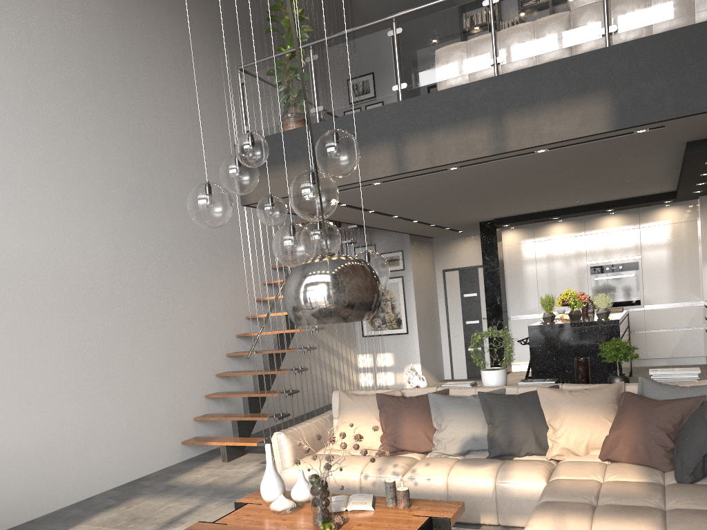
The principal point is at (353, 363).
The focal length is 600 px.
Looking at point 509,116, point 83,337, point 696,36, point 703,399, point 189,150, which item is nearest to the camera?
point 703,399

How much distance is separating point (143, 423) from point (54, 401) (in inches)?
42.5

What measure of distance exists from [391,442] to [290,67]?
144 inches

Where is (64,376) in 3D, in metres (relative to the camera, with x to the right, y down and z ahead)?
(-2.63, 0.12, 5.51)

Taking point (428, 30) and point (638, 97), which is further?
point (428, 30)

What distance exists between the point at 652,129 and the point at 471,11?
1.72 meters

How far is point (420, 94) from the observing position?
10.9 meters

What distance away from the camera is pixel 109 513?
16.8ft

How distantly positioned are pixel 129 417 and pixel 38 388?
1.05 meters

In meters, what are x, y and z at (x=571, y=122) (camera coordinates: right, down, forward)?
(1.66, -1.83, 4.60)

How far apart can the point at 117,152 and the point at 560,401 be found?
4954mm

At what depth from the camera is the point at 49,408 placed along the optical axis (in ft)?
17.6

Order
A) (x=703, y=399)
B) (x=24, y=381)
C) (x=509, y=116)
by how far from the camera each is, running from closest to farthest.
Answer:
(x=703, y=399) < (x=509, y=116) < (x=24, y=381)

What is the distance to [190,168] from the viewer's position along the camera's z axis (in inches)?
281

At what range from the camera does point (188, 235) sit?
7.06 meters

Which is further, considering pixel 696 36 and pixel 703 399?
pixel 696 36

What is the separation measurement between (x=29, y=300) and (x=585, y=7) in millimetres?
5064

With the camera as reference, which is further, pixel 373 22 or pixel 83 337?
pixel 83 337

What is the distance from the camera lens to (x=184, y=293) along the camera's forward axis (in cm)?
696

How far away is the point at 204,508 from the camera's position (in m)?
5.00

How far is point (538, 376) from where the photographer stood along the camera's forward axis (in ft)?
21.3

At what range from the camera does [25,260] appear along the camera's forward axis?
522cm

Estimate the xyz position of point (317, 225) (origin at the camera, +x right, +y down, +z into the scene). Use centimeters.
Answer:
(-20, -78, 343)
